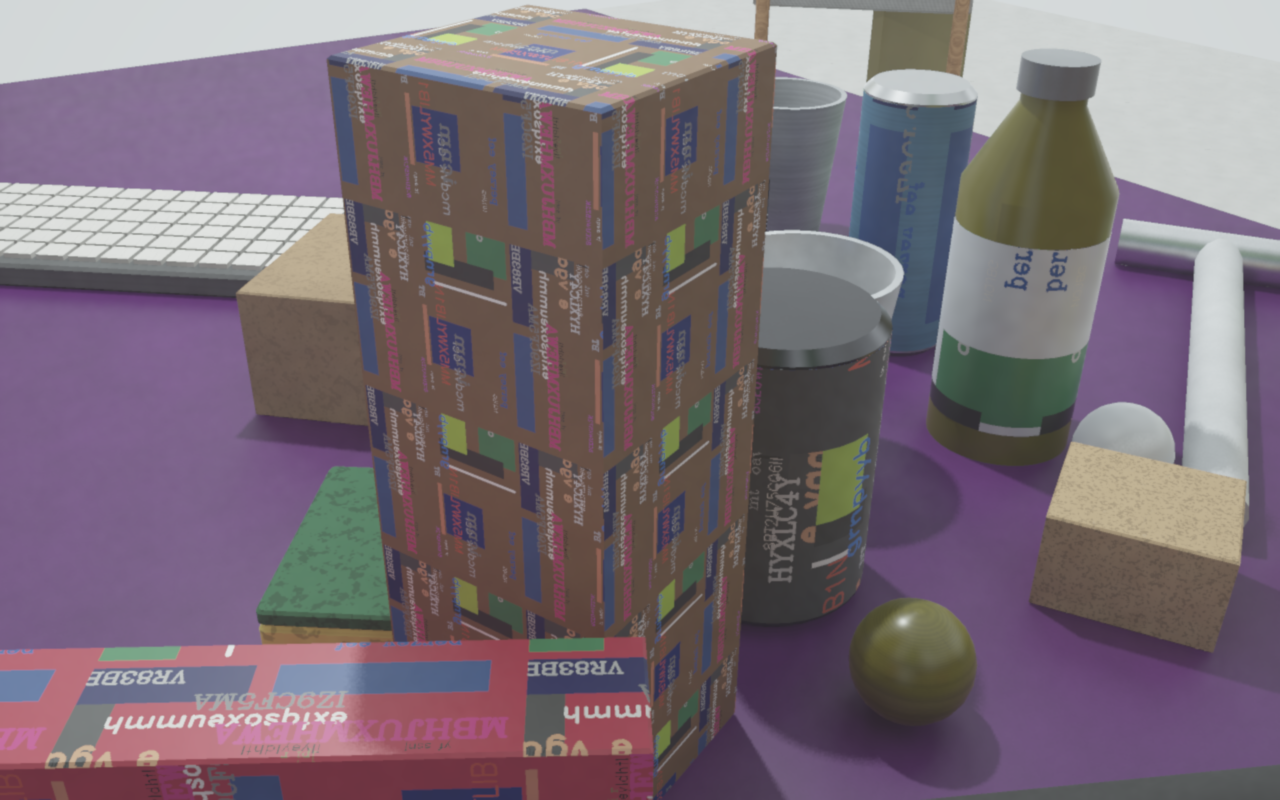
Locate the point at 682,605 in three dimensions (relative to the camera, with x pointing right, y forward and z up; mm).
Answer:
(12, 334, -57)

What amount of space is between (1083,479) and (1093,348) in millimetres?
204

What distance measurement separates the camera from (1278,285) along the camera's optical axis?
2.265 feet

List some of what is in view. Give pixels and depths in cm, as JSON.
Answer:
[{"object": "box", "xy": [1141, 545], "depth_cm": 41.4}]

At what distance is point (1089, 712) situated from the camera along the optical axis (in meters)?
0.395

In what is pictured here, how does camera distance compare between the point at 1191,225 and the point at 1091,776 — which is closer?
the point at 1091,776

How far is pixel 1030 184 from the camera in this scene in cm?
47.2

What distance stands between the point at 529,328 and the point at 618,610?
7.8 cm

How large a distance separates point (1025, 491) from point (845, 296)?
15.2 centimetres

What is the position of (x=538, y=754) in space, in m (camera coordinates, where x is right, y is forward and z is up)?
(-0.021, 0.249, -0.073)

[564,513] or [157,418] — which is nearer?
[564,513]

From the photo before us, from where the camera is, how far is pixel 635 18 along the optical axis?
211.74 inches

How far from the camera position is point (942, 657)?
368mm

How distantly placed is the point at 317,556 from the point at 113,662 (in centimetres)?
13.0

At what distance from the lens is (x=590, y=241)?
25.1 centimetres

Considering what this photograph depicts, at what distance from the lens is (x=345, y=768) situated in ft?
0.814

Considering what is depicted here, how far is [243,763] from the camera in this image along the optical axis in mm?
246

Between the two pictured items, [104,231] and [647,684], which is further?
[104,231]
